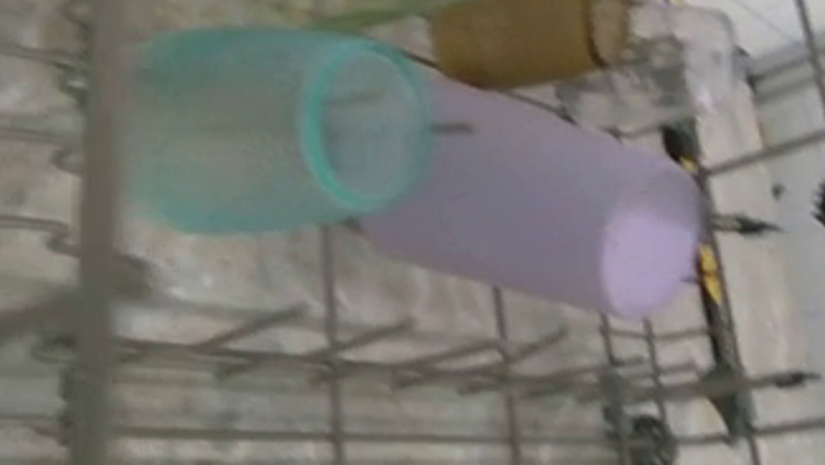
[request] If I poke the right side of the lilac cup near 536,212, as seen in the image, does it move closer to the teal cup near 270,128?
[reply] yes
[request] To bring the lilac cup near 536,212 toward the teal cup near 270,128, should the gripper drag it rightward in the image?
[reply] no
